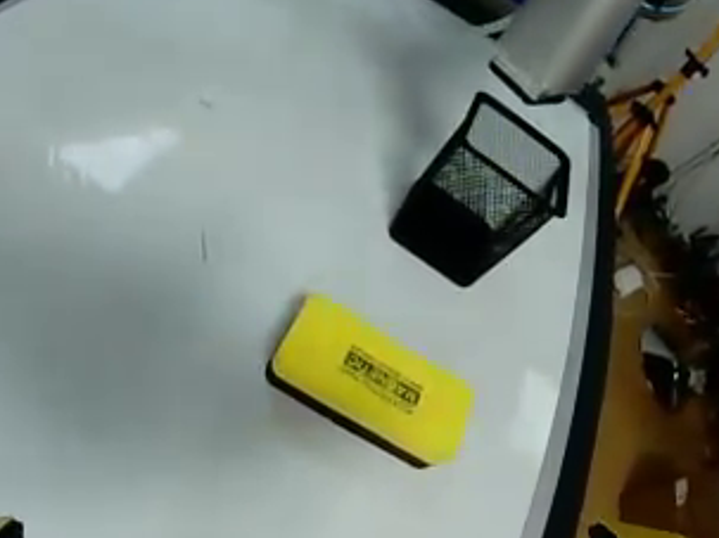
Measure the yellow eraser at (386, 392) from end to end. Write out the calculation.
True span ≈ 11.5 cm
Endpoints: (287, 333), (462, 438)
Span in pixels = √((462 - 287)² + (438 - 333)²) = 204 px
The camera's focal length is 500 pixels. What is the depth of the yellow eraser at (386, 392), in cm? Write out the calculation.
Depth = focal length · true span / span in pixels = 500 · 11.5 / 204 = 28.2 cm
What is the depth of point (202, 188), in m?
0.30
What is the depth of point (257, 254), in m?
0.30
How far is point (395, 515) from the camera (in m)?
0.25
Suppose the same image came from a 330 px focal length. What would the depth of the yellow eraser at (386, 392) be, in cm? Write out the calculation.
Depth = focal length · true span / span in pixels = 330 · 11.5 / 204 = 18.6 cm
